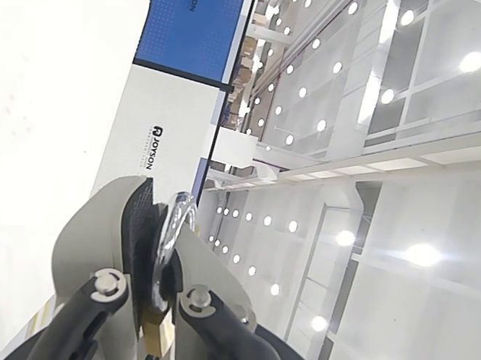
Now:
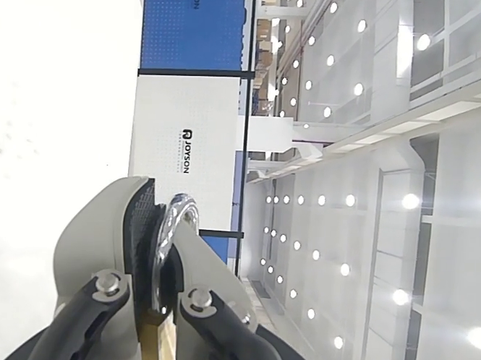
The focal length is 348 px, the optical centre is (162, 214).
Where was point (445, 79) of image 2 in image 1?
[398, 135]
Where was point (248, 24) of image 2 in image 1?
[237, 39]
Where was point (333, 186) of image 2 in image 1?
[280, 209]
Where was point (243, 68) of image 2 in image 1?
[223, 80]
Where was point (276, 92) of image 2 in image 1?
[247, 110]
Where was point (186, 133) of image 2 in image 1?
[157, 130]
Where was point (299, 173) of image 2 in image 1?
[252, 191]
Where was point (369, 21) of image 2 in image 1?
[344, 64]
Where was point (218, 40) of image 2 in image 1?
[205, 47]
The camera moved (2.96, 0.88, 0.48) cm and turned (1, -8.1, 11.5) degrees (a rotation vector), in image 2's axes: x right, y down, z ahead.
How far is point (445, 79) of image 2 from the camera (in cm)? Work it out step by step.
Same point in image 1: (398, 135)
Lens distortion: too large to triangulate
Depth: about 601.4 cm
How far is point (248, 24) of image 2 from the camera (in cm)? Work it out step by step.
Same point in image 1: (237, 39)
Lens distortion: small
Corrected for the turn = (237, 39) rotated by (-1, 8.1, -11.5) degrees = (252, 24)
Disparity in x = 252 - 248 = 4 px, too small to triangulate
Depth: about 298.7 cm
